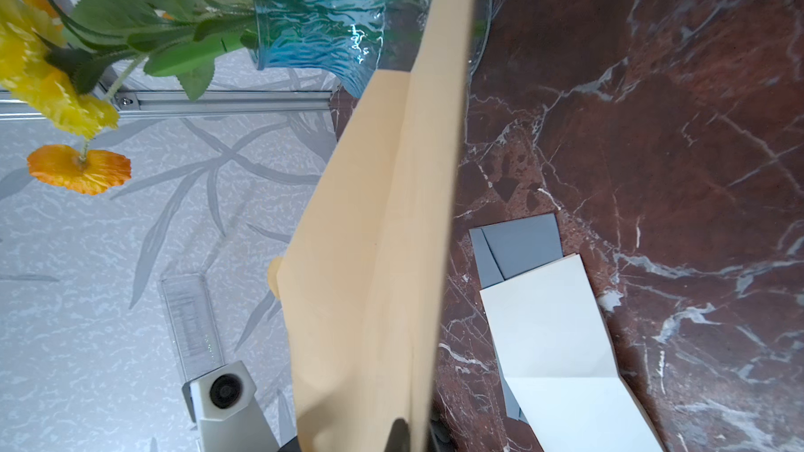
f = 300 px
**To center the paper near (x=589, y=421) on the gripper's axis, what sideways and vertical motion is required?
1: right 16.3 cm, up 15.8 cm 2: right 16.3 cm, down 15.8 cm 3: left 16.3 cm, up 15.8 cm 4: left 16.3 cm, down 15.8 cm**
2

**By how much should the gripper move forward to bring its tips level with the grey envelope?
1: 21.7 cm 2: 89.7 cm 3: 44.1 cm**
1

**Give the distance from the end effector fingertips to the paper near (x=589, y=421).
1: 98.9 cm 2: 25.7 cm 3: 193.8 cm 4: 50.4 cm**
2

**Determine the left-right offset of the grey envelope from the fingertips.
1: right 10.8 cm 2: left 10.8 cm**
1

